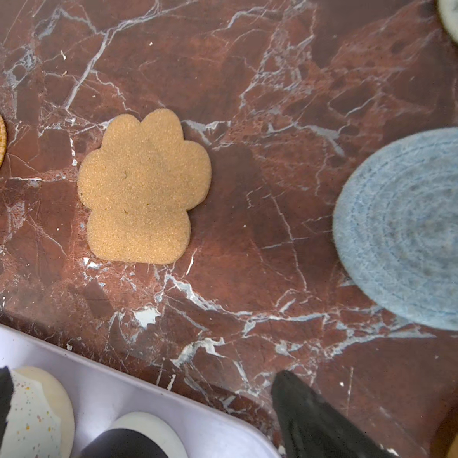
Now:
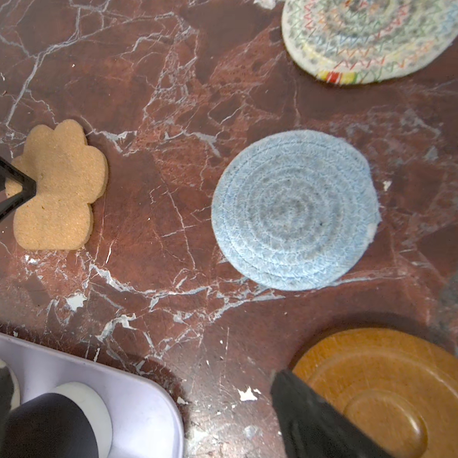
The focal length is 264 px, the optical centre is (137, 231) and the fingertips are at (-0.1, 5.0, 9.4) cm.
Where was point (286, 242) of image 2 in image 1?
[445, 267]
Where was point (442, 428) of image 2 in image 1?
out of view
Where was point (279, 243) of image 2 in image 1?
[434, 268]
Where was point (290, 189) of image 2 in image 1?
[451, 200]
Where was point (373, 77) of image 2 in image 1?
out of view
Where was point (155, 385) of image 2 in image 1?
[251, 428]
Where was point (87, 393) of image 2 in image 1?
[162, 428]
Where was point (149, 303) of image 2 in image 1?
[242, 327]
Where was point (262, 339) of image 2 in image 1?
[401, 386]
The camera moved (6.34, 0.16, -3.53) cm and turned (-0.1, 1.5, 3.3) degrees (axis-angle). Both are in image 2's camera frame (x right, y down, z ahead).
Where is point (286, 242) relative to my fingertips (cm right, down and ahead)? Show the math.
Match in image 1: (445, 267)
Lens distortion: small
Corrected for the turn = (445, 267) rotated by (0.1, -1.5, -3.3) degrees = (431, 248)
Shift in x = 431 - 286 = 145 px
Pixels from centre = 431 - 137 = 294 px
Depth = (focal length · move right - pixels from centre · move ahead) / shift = (264 · 6.34 - 294 · (-3.53)) / 145 = (1673.76 - (-1037.82)) / 145 = 2711.58 / 145 = 18.7 cm
Right of the camera = (x - centre x) · depth / focal length = (286 - 137) · 18.7 / 264 = 10.6 cm
Down from the camera = (y - centre y) · depth / focal length = (242 - 231) · 18.7 / 264 = 0.8 cm
Offset = (right, down, depth) - fingertips = (10.6, 0.8, 18.7) - (-0.1, 5.0, 9.4) = (10.7, -4.2, 9.3) cm
Would the fingertips close on that exact spot? no
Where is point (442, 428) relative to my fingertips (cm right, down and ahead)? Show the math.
Match in image 1: out of view, so can't triangulate
Depth ≈ 15.1 cm
Right of the camera ≈ 17.5 cm
Down from the camera ≈ 10.6 cm
Offset = (right, down, depth) - fingertips = (17.5, 10.6, 15.1) - (-0.1, 5.0, 9.4) = (17.6, 5.6, 5.7) cm
Would the fingertips close on that exact spot? no
